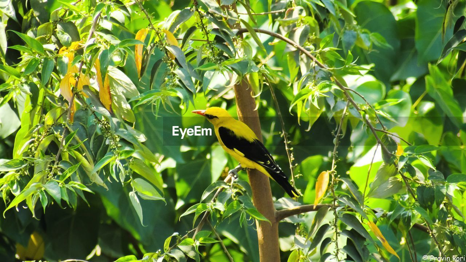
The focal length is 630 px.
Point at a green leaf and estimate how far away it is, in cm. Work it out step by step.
Location: (443, 94)
Opposite edges: (429, 66), (460, 125)
Size in the image = sqrt((460 - 429)^2 + (125 - 66)^2) = 67 px
Real size ≈ 14.7 cm
Depth = focal length * real size / size in the image = 630 * 14.7 / 67 = 138.2 cm
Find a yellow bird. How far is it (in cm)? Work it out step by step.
Location: (245, 146)
Opposite edges: (206, 109), (297, 196)
Size in the image = sqrt((297 - 206)^2 + (196 - 109)^2) = 126 px
Real size ≈ 23.0 cm
Depth = focal length * real size / size in the image = 630 * 23.0 / 126 = 115.0 cm
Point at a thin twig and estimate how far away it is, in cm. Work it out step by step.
Location: (342, 89)
Opposite edges: (255, 28), (441, 251)
Size in the image = sqrt((441 - 255)^2 + (251 - 28)^2) = 290 px
Real size ≈ 43.5 cm
Depth = focal length * real size / size in the image = 630 * 43.5 / 290 = 94.5 cm
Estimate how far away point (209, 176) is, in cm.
137.4
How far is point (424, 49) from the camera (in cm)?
143.9
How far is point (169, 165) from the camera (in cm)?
137.8
